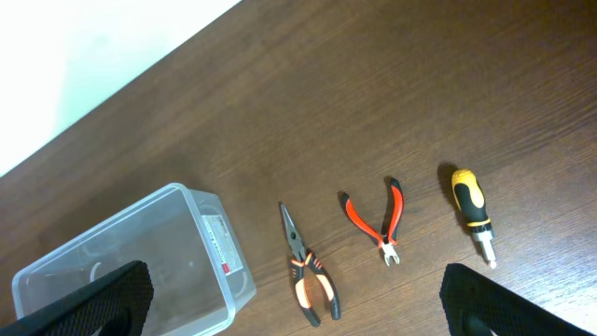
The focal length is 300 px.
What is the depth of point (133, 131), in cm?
52.6
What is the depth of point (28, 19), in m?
0.375
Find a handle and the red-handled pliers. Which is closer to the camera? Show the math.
Handle: at (467, 190), depth ≈ 35.1 cm
Red-handled pliers: at (386, 243), depth ≈ 38.9 cm
Comparison: 35.1 < 38.9
Closer to the camera: handle
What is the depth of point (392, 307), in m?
0.385
